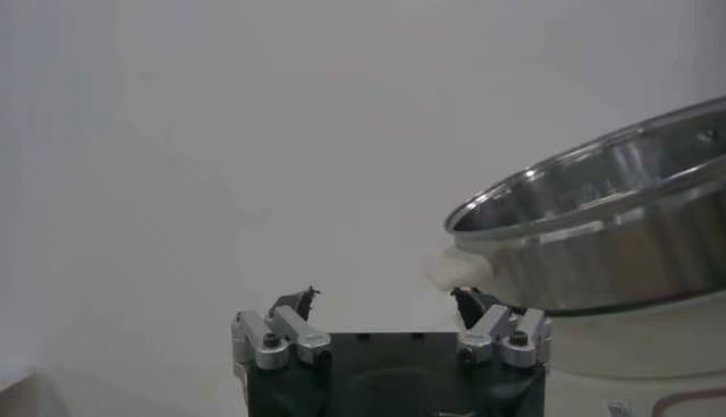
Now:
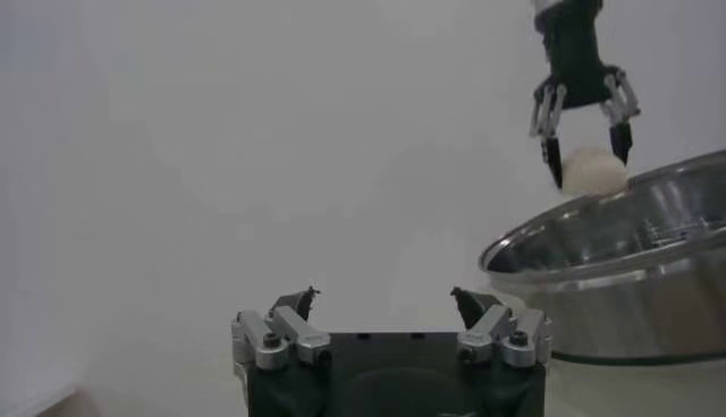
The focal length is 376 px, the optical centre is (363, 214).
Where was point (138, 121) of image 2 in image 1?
[85, 86]
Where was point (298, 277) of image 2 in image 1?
[266, 248]
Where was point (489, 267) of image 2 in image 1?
[454, 228]
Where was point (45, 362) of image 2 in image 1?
out of view
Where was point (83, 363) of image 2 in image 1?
[40, 344]
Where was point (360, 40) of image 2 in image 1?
out of view
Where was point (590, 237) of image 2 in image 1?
[554, 200]
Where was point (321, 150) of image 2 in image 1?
[286, 116]
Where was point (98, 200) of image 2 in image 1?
[44, 172]
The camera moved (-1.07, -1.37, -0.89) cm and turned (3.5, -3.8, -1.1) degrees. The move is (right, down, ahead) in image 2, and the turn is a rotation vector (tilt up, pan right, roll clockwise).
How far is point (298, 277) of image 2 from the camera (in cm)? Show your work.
Same point in image 1: (266, 248)
Lens distortion: small
Without the rotation = (266, 248) rotated by (-3.5, 3.8, 1.1) degrees = (291, 269)
Shift in y = 269 - 277 = -8 px, too small to triangulate
Estimated depth ~ 59.7 cm
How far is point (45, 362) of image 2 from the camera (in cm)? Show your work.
Same point in image 1: out of view, so can't triangulate
Estimated depth ~ 58.1 cm
